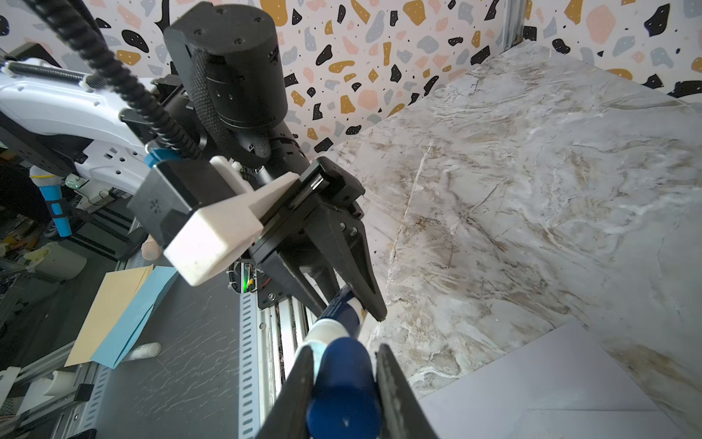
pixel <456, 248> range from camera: 0.408m
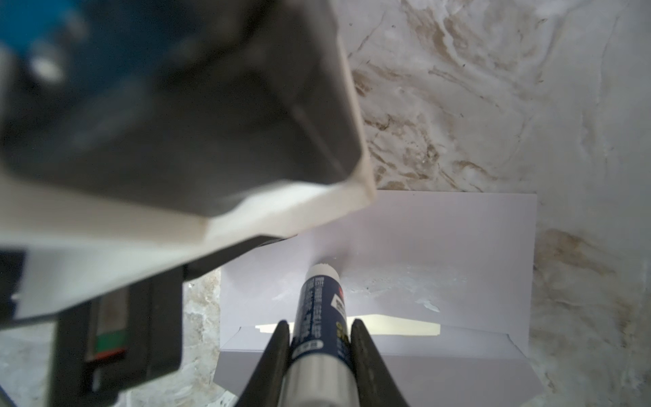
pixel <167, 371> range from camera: 0.069m
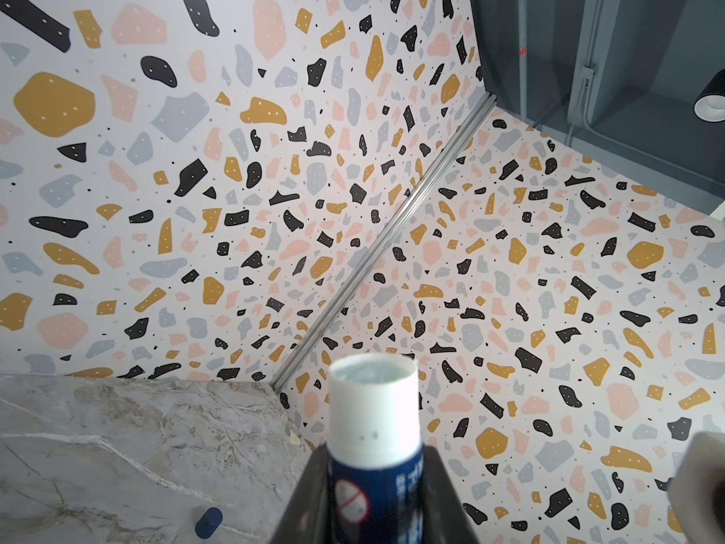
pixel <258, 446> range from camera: 0.627m
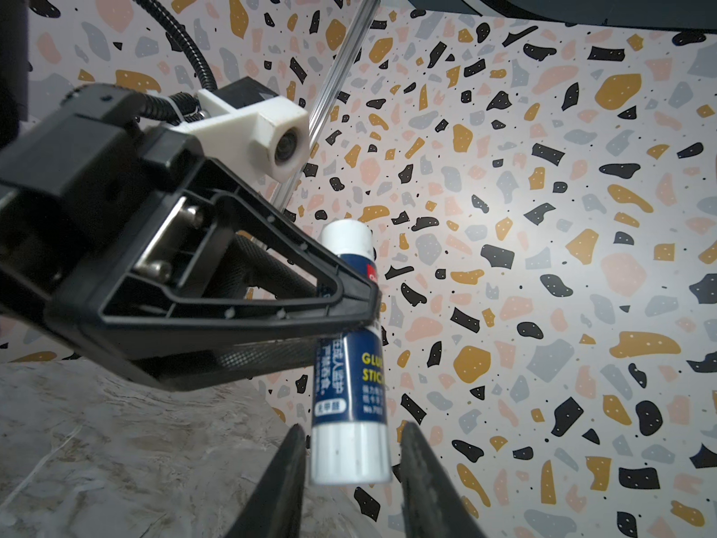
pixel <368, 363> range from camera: 0.101m
